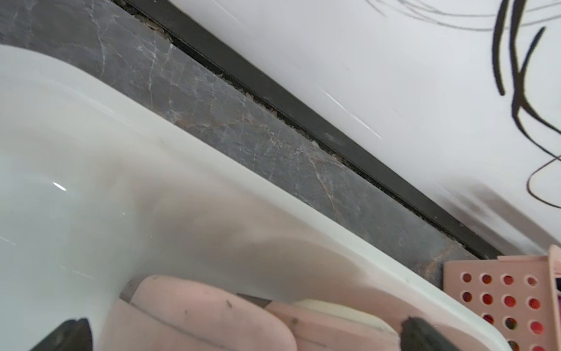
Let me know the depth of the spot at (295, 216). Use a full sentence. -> From the lens, the spot at (295, 216) is about 14.2 centimeters away.
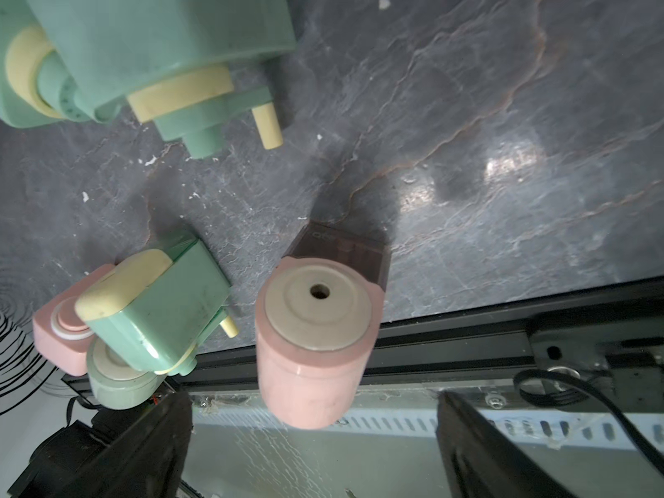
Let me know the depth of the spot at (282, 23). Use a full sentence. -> From the lens, the spot at (282, 23) is about 11.1 centimeters away.
